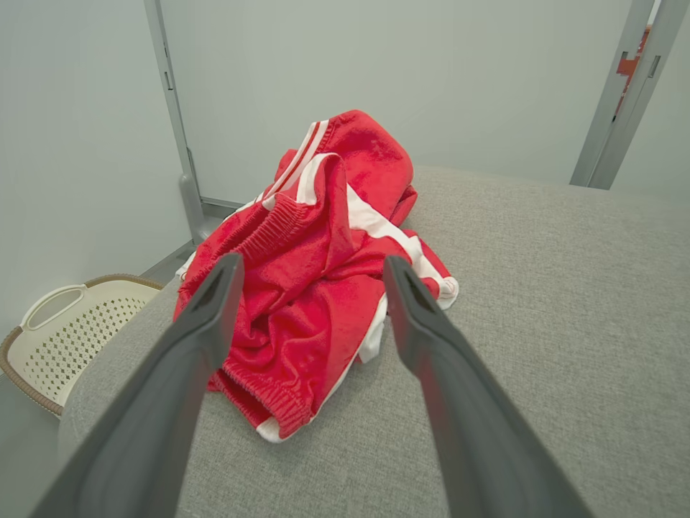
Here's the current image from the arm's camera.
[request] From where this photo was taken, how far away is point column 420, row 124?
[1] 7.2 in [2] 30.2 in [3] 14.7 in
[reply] [2] 30.2 in
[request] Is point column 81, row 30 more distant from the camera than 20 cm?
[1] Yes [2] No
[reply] [1] Yes
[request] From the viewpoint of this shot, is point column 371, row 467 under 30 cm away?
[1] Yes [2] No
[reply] [1] Yes
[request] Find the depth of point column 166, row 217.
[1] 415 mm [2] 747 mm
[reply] [2] 747 mm
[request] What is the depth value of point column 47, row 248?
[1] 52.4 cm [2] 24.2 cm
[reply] [1] 52.4 cm
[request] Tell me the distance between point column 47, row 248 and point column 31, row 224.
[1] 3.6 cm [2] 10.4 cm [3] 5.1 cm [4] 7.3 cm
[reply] [3] 5.1 cm
